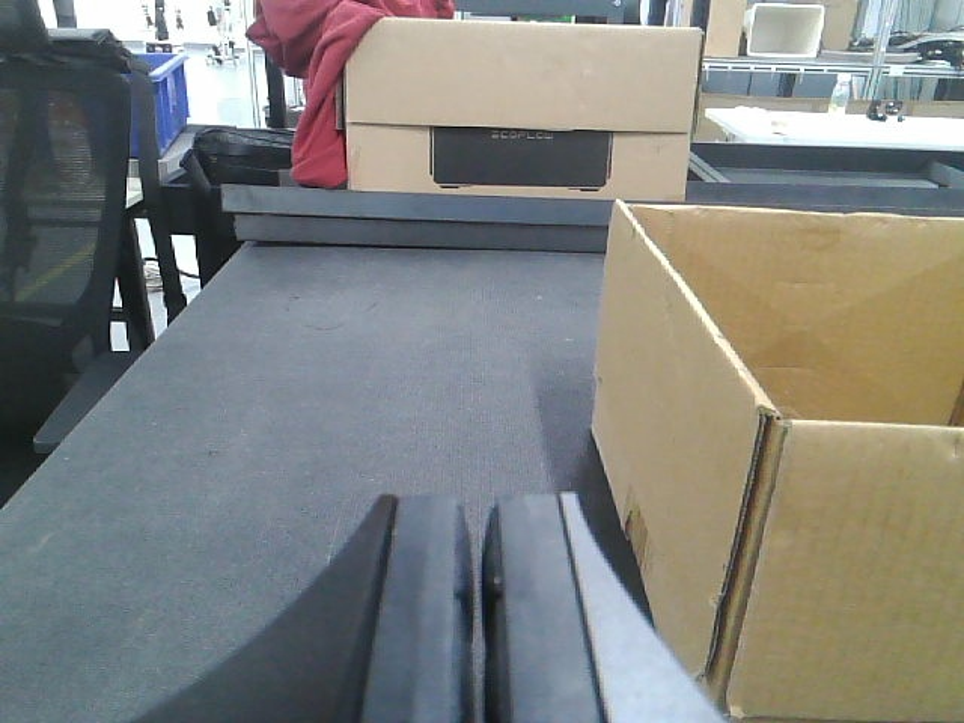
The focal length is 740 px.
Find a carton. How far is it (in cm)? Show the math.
Pixel: (514, 109)
Endpoints: (346, 103), (694, 114)
Apparent span = √((694 − 346)² + (114 − 103)²) = 348 px
Physical span ≈ 45.2 cm
Distance = focal length × physical span ÷ apparent span = 740 × 45.2 ÷ 348 = 96.1 cm
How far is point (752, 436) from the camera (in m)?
0.284
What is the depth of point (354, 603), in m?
0.078
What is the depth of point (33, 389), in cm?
106.6
